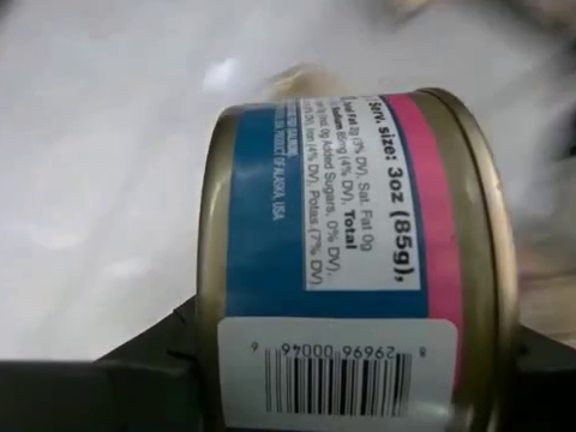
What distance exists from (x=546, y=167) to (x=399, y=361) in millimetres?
662

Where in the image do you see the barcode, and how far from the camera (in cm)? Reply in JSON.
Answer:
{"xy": [336, 359], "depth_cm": 6.3}

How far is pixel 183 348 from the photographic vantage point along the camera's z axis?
0.203ft

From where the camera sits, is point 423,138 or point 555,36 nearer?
point 423,138

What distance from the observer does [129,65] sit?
422 mm

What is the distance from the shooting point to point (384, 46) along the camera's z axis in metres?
0.535

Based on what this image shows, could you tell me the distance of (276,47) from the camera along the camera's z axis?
0.482 meters

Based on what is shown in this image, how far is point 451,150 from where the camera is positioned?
0.071 metres

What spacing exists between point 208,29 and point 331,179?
45.4 centimetres

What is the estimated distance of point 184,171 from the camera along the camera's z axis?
42.5 cm

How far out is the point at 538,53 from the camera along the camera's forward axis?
63.1 centimetres

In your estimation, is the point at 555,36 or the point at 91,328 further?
the point at 555,36

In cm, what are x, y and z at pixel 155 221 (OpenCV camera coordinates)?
(-14.0, 0.6, 40.8)

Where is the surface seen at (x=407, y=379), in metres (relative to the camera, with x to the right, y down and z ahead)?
(0.019, 0.026, 0.062)

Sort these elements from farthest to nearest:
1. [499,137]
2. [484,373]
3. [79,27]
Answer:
[499,137] > [79,27] > [484,373]

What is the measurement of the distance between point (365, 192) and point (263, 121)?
27 millimetres

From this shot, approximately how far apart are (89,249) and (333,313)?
382 mm

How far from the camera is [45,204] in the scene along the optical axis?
377mm
